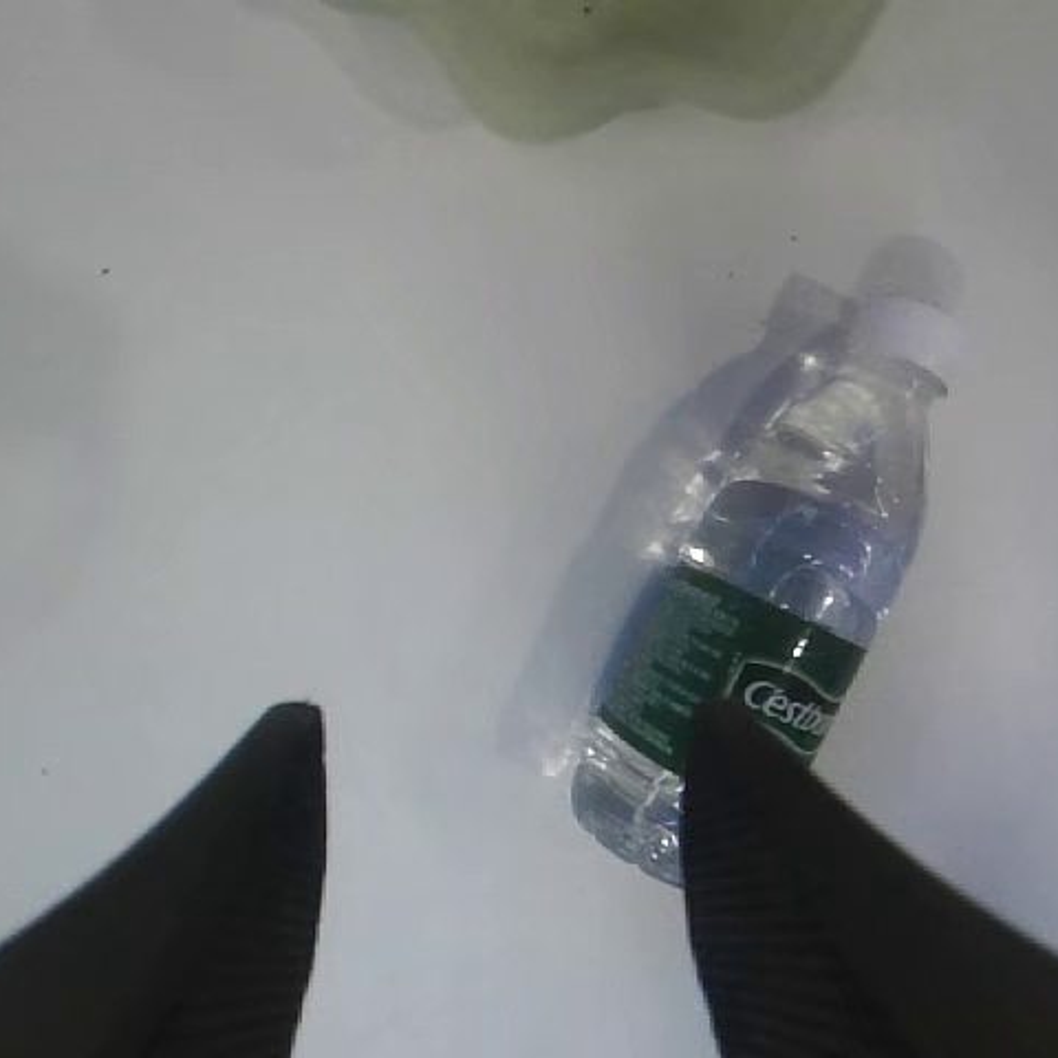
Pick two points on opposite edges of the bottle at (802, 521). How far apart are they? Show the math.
True span ≈ 17.5 cm
Opposite edges: (637, 862), (909, 301)
Span in the image = √((909 - 637)² + (862 - 301)²) = 623 px
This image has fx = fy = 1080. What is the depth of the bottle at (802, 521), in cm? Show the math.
Depth = focal length × true span / span in the image = 1080 × 17.5 / 623 = 30.3 cm
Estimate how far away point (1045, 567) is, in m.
0.349
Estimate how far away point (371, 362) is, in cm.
35.0
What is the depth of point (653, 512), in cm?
35.1
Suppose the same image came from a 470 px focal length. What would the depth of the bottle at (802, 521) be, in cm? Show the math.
Depth = focal length × true span / span in the image = 470 × 17.5 / 623 = 13.2 cm
